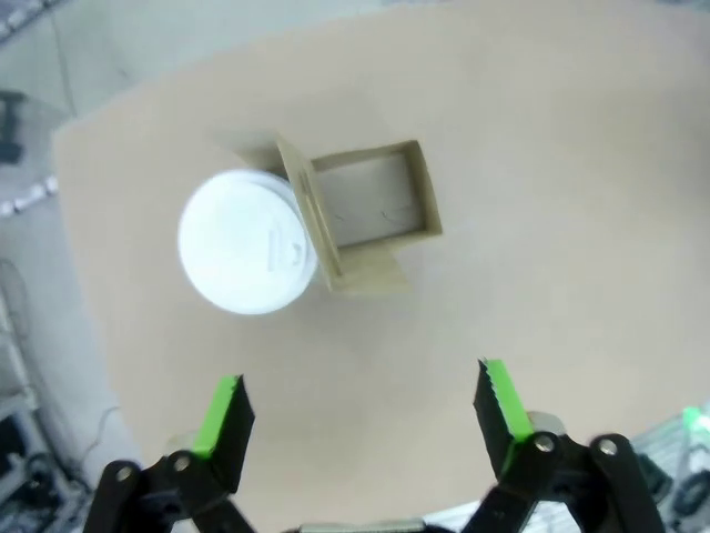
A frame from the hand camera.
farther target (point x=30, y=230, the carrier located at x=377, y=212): point x=30, y=230
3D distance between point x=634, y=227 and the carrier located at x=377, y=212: 31.7 cm
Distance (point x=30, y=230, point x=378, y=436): 177.6 cm
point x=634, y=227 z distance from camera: 40.5 cm
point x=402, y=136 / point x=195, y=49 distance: 130.3 cm
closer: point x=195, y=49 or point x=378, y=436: point x=378, y=436
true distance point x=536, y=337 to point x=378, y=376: 18.6 cm
